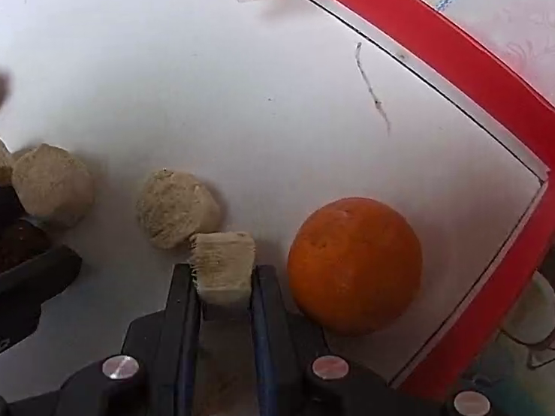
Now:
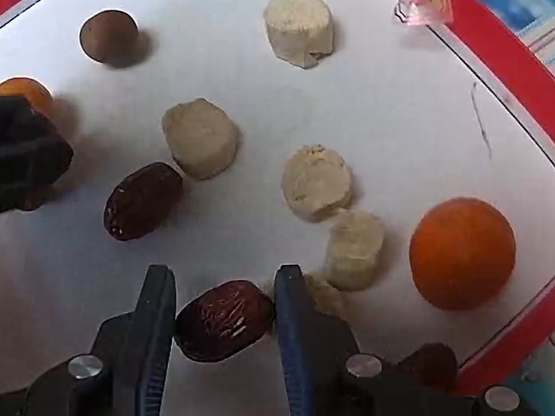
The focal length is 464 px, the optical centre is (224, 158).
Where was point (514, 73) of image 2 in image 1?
[400, 21]
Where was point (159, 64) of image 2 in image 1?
[16, 108]
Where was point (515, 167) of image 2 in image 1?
[423, 134]
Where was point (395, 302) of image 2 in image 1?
hidden
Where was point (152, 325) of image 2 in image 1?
on the gripper
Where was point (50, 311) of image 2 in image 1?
out of view
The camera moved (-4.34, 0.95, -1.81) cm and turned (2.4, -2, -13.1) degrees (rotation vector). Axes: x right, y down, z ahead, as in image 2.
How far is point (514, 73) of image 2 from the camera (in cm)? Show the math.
Same point in image 1: (400, 21)
Lens distortion: too large to triangulate
Depth by eye ≈ 14.9 cm
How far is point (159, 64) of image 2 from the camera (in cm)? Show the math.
Same point in image 1: (16, 108)
Lens distortion: too large to triangulate
Depth by eye ≈ 19.4 cm
